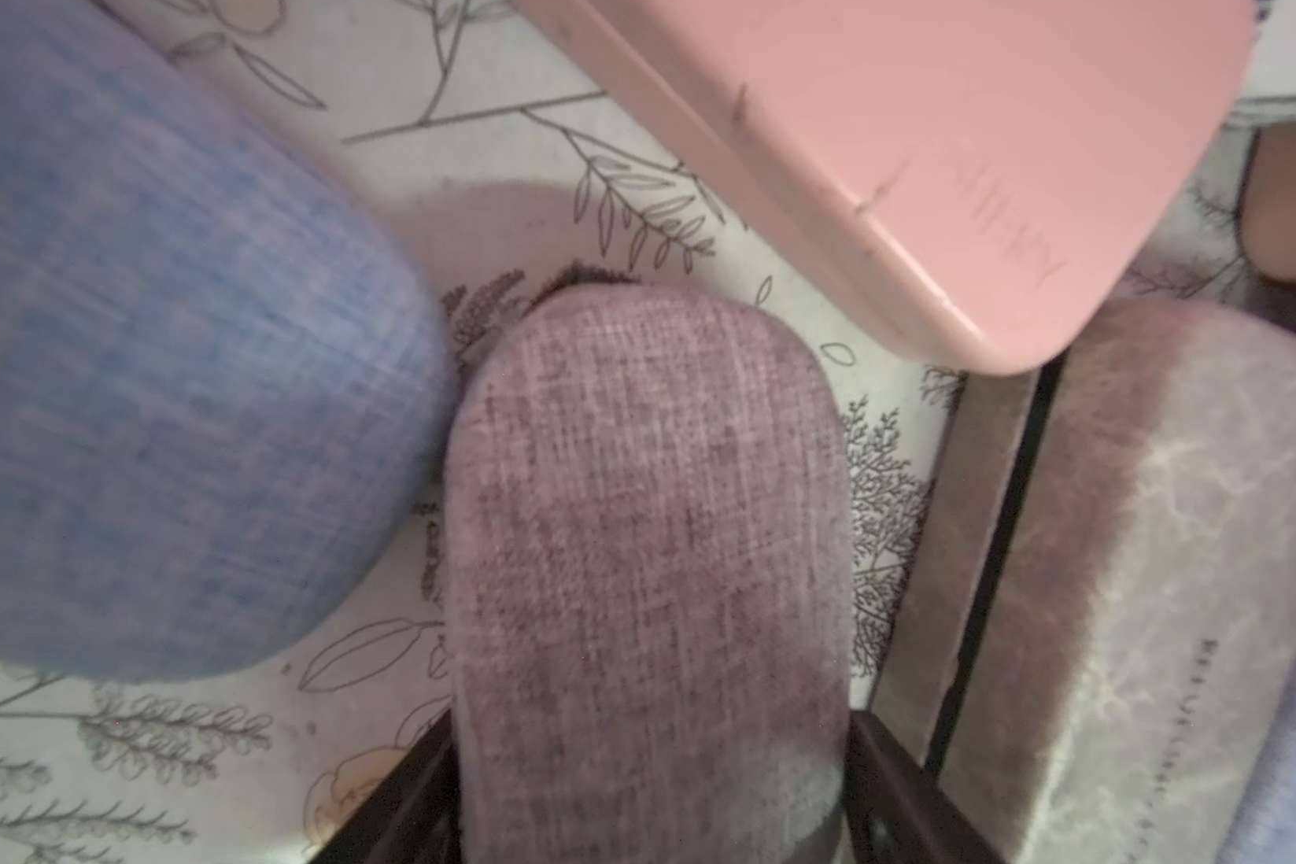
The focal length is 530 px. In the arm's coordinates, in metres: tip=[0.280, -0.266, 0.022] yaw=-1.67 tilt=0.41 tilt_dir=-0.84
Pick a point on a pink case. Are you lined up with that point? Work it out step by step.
Pink case: pixel (952, 111)
Going straight down, the gripper lands at: (676, 725)
Error right in the picture ~ 0.031 m
Error up in the picture ~ 0.093 m
Picture right, in the arm's axes = (cos(yaw), sin(yaw)) = (cos(-1.67), sin(-1.67)) = (-0.099, -0.995)
Picture up, in the arm's axes = (-sin(yaw), cos(yaw)) = (0.995, -0.099)
Move = error right * picture right + error up * picture up = 0.031 * (-0.099, -0.995) + 0.093 * (0.995, -0.099) = (0.089, -0.040) m
New position = tip + move = (0.280, -0.266) + (0.089, -0.040) = (0.369, -0.306) m
Distance to move = sqrt(0.089**2 + (-0.040)**2) = 0.098 m
Lined up (within 0.02 m)? 0.098 >= 0.02, so no
